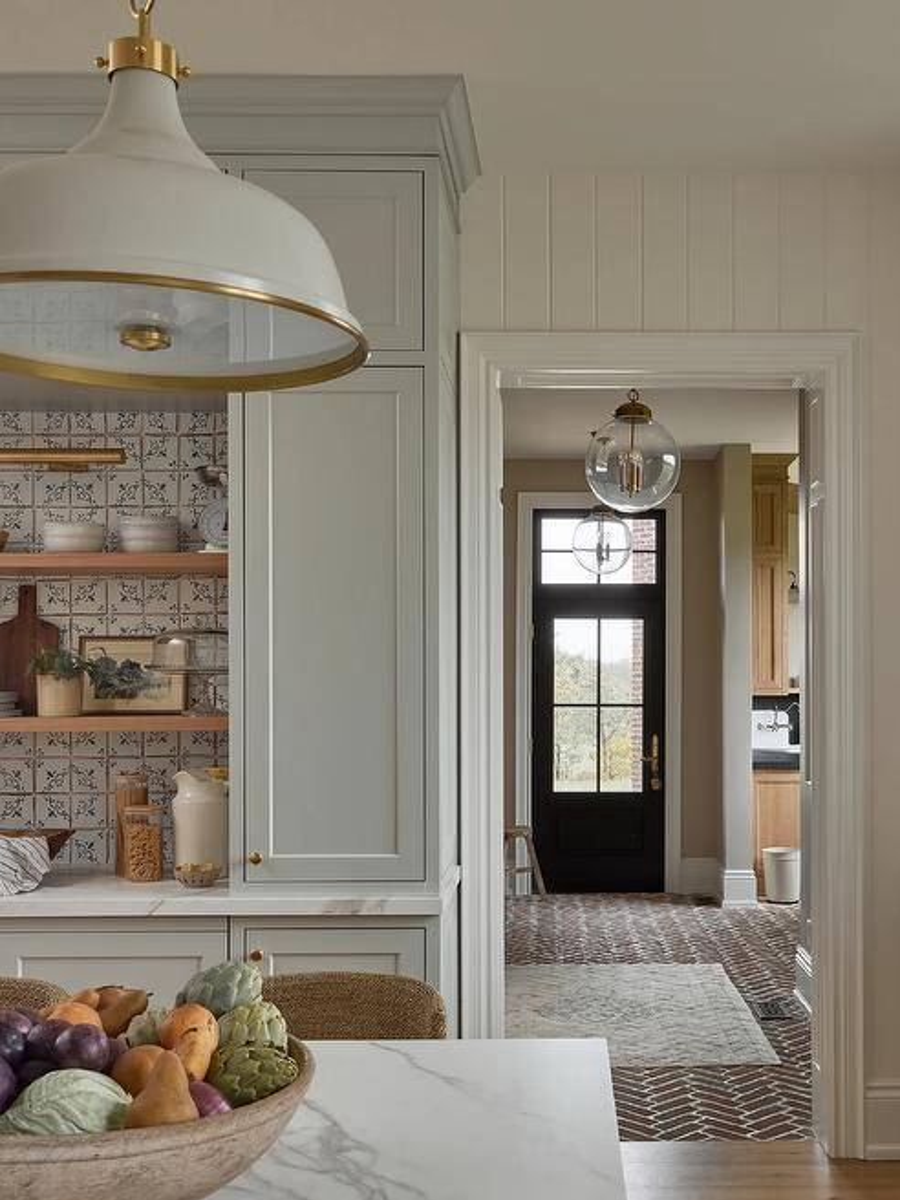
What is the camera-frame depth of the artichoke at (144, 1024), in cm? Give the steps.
Edge pixels: (127, 1045), (168, 1007)
Actual size across the line of sight ≈ 6.3 cm
Apparent size = √((168 - 127)² + (1045 - 1007)²) = 56 px
Focal length ≈ 1320 px
Distance from the camera = focal length · actual size / apparent size = 1320 · 6.3 / 56 = 148.5 cm
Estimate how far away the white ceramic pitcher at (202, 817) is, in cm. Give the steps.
Edge pixels: (199, 771), (199, 868)
Actual size across the line of sight ≈ 24.3 cm
Apparent size = 868 - 771 = 97 px
Distance from the camera = focal length · actual size / apparent size = 1320 · 24.3 / 97 = 330.7 cm
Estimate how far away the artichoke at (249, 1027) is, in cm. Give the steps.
Edge pixels: (218, 1023), (286, 1023)
Actual size across the line of sight ≈ 7.5 cm
Apparent size = 286 - 218 = 68 px
Distance from the camera = focal length · actual size / apparent size = 1320 · 7.5 / 68 = 145.6 cm
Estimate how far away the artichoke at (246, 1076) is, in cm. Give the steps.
Edge pixels: (208, 1075), (298, 1075)
Actual size across the line of sight ≈ 9.5 cm
Apparent size = 298 - 208 = 90 px
Distance from the camera = focal length · actual size / apparent size = 1320 · 9.5 / 90 = 139.3 cm
